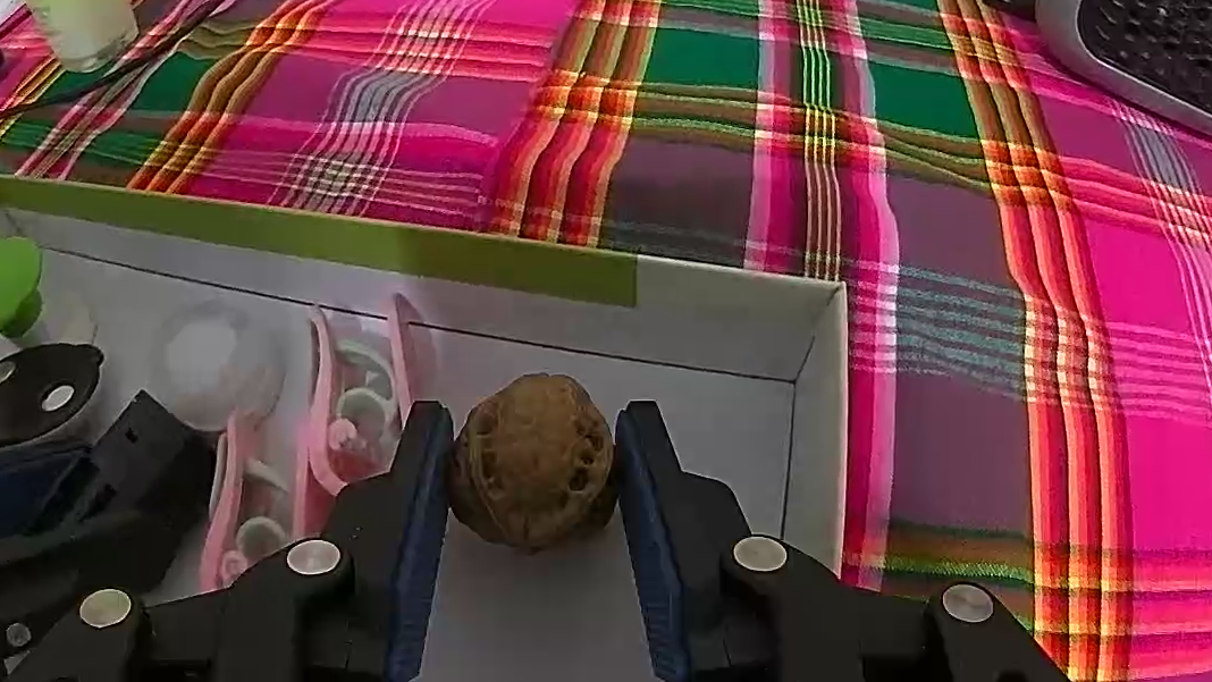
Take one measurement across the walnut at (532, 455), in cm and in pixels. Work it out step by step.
Real size ≈ 2.9 cm
Edge pixels: (532, 373), (532, 552)
Size in pixels = 552 − 373 = 179 px
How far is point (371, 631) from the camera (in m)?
0.070
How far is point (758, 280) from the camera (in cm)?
11.8
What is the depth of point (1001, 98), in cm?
19.5
